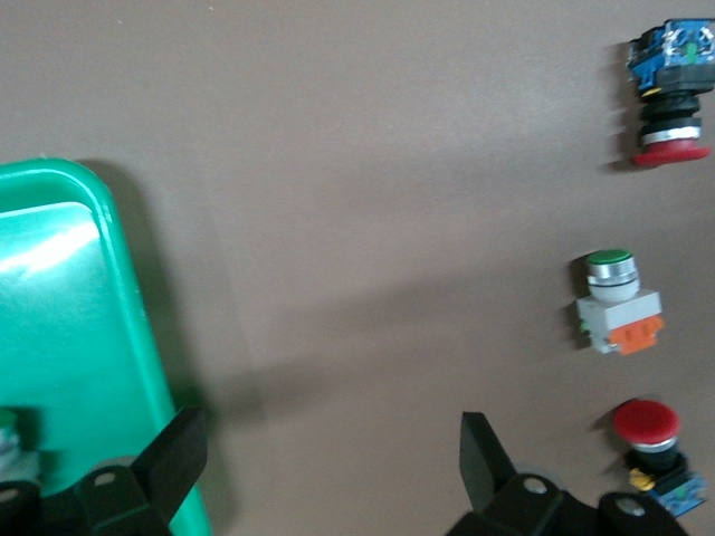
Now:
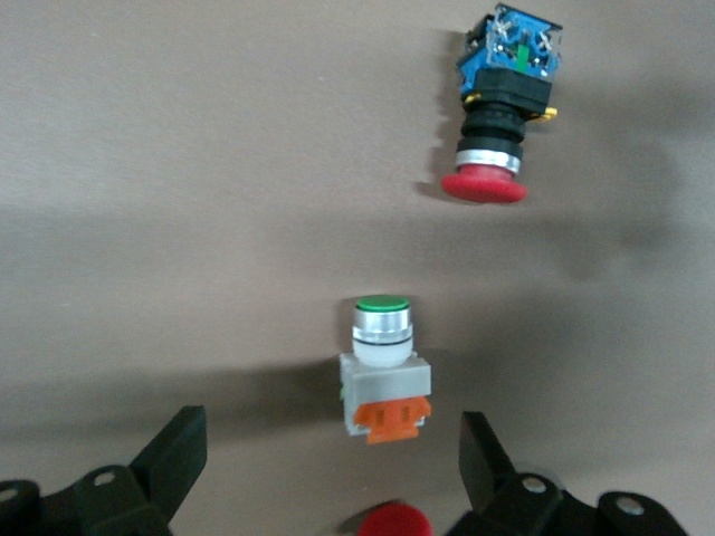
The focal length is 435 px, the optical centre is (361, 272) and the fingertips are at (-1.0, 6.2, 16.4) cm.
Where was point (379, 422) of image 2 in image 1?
[628, 339]
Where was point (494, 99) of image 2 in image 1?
[673, 90]
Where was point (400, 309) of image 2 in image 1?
[627, 258]
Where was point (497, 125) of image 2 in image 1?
[680, 108]
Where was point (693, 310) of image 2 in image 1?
out of view
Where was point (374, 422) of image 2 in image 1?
[625, 340]
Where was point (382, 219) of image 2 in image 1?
[586, 195]
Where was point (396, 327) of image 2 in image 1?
[626, 271]
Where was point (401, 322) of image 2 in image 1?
[630, 266]
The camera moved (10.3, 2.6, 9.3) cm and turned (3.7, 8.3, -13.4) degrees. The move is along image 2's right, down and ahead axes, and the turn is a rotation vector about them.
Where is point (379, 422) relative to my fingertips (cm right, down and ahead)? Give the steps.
Same point in image 1: (628, 339)
Lens distortion: small
With the camera's turn undone = (628, 339) rotated by (-3.7, -8.3, 13.4) degrees = (528, 412)
Shift in x = 528 - 379 = 149 px
Pixels from centre = 528 - 361 = 167 px
Depth = (focal length * move right - pixels from centre * move ahead) / shift = (435 * 10.3 - 167 * 9.3) / 149 = (4480.5 - 1553.1) / 149 = 2927.4 / 149 = 19.6 cm
Right of the camera = (x - centre x) * depth / focal length = (379 - 361) * 19.6 / 435 = 0.8 cm
Down from the camera = (y - centre y) * depth / focal length = (422 - 272) * 19.6 / 435 = 6.8 cm
Offset = (right, down, depth) - fingertips = (0.8, 6.8, 19.6) - (-1.0, 6.2, 16.4) = (1.8, 0.6, 3.2) cm
Between the fingers? no
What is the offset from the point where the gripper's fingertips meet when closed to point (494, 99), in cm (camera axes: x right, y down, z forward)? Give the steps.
Same point in image 1: (673, 90)
Lens distortion: small
With the camera's turn undone = (673, 90) rotated by (-3.7, -8.3, 13.4) degrees = (608, 198)
Shift in x = 608 - 494 = 114 px
Pixels from centre = 608 - 361 = 247 px
Depth = (focal length * move right - pixels from centre * move ahead) / shift = (435 * 10.3 - 247 * 9.3) / 114 = (4480.5 - 2297.1) / 114 = 2183.4 / 114 = 19.2 cm
Right of the camera = (x - centre x) * depth / focal length = (494 - 361) * 19.2 / 435 = 5.9 cm
Down from the camera = (y - centre y) * depth / focal length = (99 - 272) * 19.2 / 435 = -7.6 cm
Offset = (right, down, depth) - fingertips = (5.9, -7.6, 19.2) - (-1.0, 6.2, 16.4) = (6.9, -13.8, 2.8) cm
Between the fingers? no
